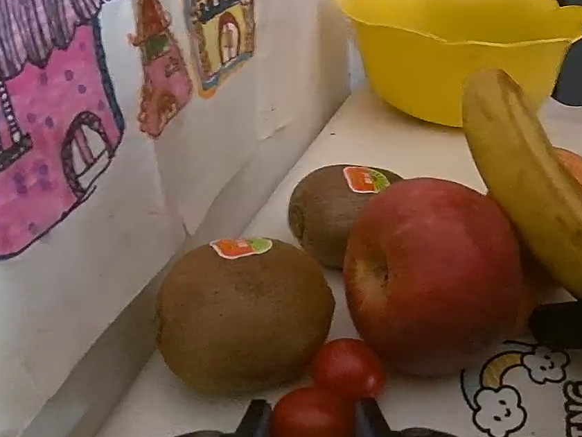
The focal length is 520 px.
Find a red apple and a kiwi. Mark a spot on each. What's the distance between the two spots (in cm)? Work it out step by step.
Red apple: at (433, 277), depth ≈ 15.5 cm
Kiwi: at (244, 324), depth ≈ 16.2 cm
Gap across the image ≈ 6.0 cm
Depth gap = 16.2 - 15.5 = 0.7 cm
Straight-line distance = √(gap across the image² + depth gap²) = √(6.0² + 0.7²) = 6.0 cm
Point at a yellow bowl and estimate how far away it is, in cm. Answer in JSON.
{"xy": [402, 36], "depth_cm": 33.4}
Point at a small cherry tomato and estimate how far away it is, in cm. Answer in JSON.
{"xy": [314, 421], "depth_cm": 14.9}
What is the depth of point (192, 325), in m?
0.162
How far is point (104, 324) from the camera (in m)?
0.161
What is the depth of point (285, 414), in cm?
15.2
